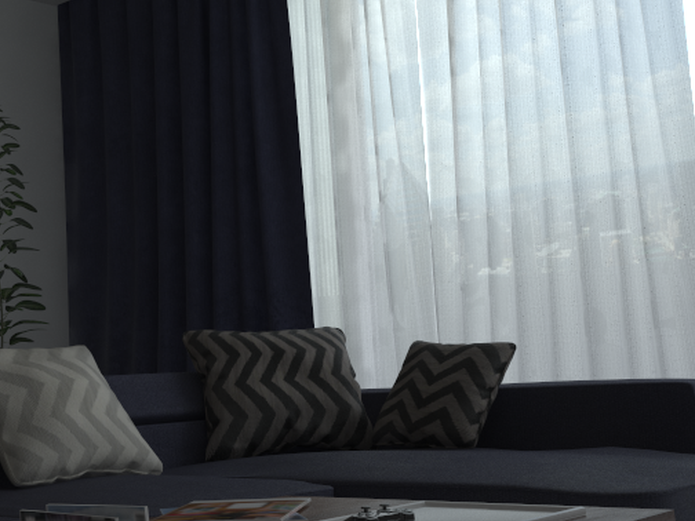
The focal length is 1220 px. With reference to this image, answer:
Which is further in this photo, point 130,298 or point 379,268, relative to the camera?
point 130,298

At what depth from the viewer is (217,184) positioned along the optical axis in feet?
17.9

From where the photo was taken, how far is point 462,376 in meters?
3.80

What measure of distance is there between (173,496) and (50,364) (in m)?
0.75

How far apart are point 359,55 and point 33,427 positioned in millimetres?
2447

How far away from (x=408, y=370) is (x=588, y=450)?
0.73 meters

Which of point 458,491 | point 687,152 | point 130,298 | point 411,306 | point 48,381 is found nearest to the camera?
point 458,491

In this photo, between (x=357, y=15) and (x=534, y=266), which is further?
(x=357, y=15)

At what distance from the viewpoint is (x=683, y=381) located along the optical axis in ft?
11.5

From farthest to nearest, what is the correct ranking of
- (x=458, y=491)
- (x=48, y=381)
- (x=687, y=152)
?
1. (x=687, y=152)
2. (x=48, y=381)
3. (x=458, y=491)

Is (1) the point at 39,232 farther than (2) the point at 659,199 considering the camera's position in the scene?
Yes

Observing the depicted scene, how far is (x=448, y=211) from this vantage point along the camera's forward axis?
15.8 ft

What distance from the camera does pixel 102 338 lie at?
6.00 m

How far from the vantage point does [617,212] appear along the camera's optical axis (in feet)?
14.2

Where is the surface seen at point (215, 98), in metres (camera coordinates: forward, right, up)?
(5.47, -0.60, 0.73)

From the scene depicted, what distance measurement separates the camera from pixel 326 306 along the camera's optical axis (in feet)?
16.9

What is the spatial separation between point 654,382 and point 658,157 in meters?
1.03

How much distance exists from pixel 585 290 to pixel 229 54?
206 cm

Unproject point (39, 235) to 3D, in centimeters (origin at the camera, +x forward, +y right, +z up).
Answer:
(604, -155, 13)

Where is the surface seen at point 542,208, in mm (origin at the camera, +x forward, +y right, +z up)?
(4526, 715, 192)

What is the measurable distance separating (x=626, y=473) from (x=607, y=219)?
158cm

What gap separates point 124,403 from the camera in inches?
150

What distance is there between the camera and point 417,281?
487cm
